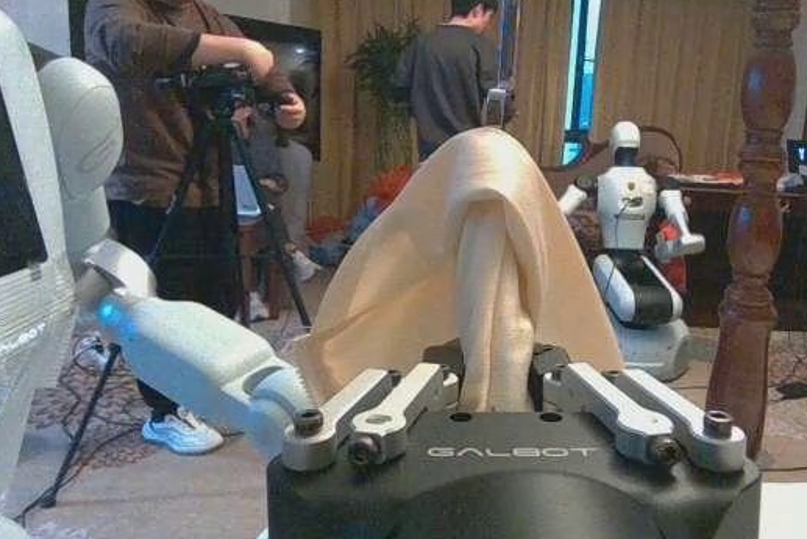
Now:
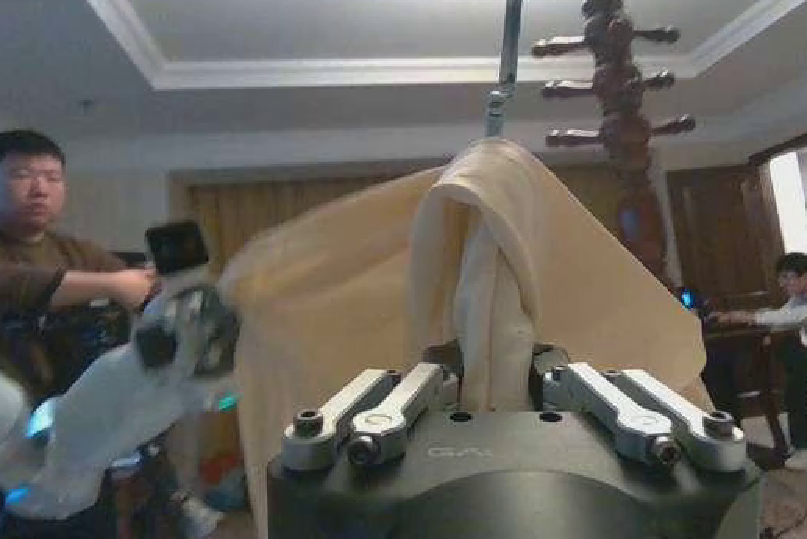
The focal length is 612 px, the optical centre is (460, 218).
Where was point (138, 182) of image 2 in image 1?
out of view
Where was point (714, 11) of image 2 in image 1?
out of view
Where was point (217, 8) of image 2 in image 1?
out of view
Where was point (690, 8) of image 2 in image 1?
out of view
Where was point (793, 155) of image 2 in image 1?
out of view
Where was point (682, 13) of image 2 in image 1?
out of view
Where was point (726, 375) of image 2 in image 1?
out of view
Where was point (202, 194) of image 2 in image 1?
out of view
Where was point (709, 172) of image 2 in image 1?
out of view
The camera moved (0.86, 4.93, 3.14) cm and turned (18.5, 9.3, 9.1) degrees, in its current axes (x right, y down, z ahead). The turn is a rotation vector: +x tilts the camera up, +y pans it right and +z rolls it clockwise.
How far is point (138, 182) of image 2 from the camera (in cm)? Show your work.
In image 1: out of view, so can't triangulate
Depth ≈ 423.4 cm
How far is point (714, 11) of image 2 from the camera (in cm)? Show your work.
In image 1: out of view, so can't triangulate
Depth ≈ 347.6 cm
